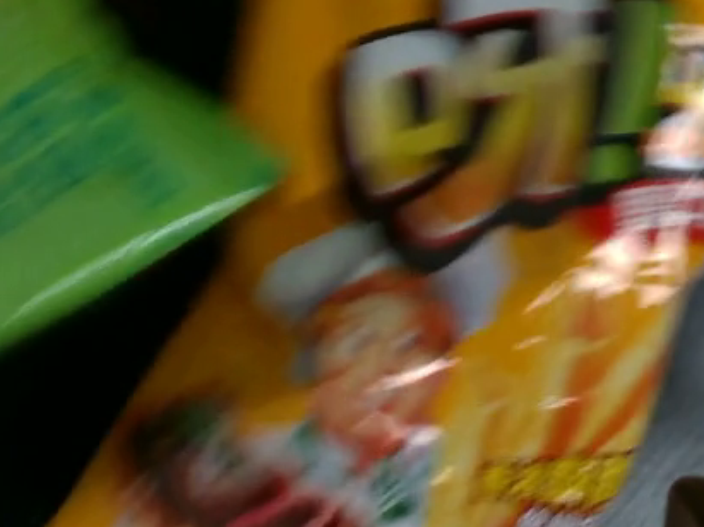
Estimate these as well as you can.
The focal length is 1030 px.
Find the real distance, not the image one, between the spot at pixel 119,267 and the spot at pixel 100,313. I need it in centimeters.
Estimated: 3.1 cm.
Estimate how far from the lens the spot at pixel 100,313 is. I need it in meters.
The camera is 0.304 m from the spot at pixel 100,313.
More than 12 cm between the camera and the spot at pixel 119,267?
Yes.
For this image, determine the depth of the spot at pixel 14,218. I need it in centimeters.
I'd estimate 27.4 cm.
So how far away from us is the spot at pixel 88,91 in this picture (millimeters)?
Its depth is about 289 mm.
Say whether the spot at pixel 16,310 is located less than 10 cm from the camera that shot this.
No.
